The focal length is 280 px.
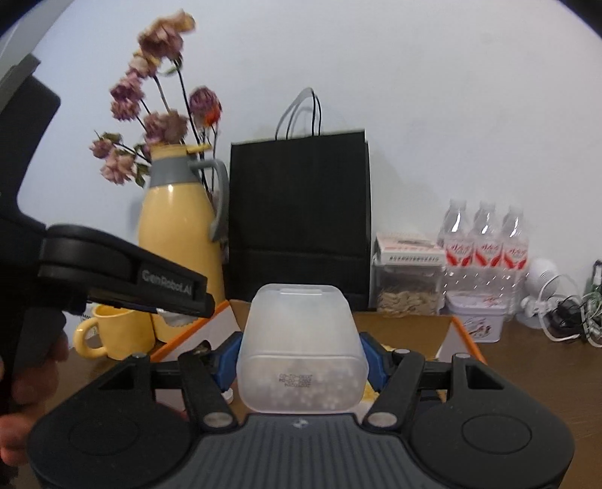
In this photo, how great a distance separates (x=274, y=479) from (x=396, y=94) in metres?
0.588

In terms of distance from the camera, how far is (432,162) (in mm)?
462

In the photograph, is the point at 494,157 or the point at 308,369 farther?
the point at 494,157

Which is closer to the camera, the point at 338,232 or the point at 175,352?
the point at 175,352

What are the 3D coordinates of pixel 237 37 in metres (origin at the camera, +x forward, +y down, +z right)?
(0.490, -0.572, -0.155)

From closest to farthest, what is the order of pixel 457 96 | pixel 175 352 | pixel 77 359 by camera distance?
pixel 175 352
pixel 77 359
pixel 457 96

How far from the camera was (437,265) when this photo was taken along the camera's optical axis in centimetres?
36.4

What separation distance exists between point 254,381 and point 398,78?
0.577m

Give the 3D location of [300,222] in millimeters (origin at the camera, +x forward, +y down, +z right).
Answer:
(462, -82, -2)

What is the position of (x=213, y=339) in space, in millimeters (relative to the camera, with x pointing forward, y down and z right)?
(352, 90, -116)

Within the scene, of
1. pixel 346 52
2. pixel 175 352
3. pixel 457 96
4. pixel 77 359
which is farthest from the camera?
pixel 346 52

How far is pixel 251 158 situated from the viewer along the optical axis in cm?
46.7

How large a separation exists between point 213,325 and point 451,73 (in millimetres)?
629

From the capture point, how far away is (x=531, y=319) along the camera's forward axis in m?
0.411

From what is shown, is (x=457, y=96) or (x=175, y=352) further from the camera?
(x=457, y=96)

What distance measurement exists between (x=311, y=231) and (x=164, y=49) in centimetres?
38.0

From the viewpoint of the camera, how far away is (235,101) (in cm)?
54.0

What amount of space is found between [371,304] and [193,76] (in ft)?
2.256

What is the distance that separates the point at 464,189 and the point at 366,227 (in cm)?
23.2

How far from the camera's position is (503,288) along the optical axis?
0.428 m

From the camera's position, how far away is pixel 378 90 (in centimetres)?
45.2

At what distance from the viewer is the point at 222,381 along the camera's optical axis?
0.302 ft

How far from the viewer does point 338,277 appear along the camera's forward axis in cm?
45.7
